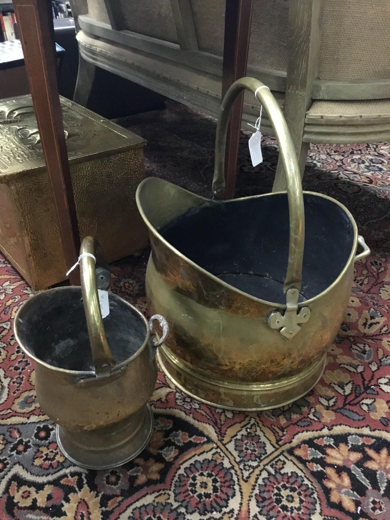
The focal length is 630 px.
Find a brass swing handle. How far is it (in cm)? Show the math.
Location: (287, 165)
Edges: (239, 80), (297, 300)
Size in pixels = sqrt((297 - 239)**2 + (300 - 80)**2) = 228 px
True size ~ 31.4 cm
Depth = focal length * true size / size in pixels = 630 * 31.4 / 228 = 86.8 cm
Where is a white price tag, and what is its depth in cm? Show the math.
Location: (256, 148)
Edges: (255, 131), (256, 165)
Size in pixels = sqrt((256 - 255)**2 + (165 - 131)**2) = 34 px
True size ~ 5.2 cm
Depth = focal length * true size / size in pixels = 630 * 5.2 / 34 = 96.4 cm
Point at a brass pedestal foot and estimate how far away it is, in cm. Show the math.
Location: (107, 441)
Edges: (63, 453), (152, 429)
Size in pixels = sqrt((152 - 63)**2 + (453 - 429)**2) = 92 px
True size ~ 14.6 cm
Depth = focal length * true size / size in pixels = 630 * 14.6 / 92 = 100.0 cm
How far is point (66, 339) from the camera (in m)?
1.07
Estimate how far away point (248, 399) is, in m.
1.06
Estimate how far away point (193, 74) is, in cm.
139.4
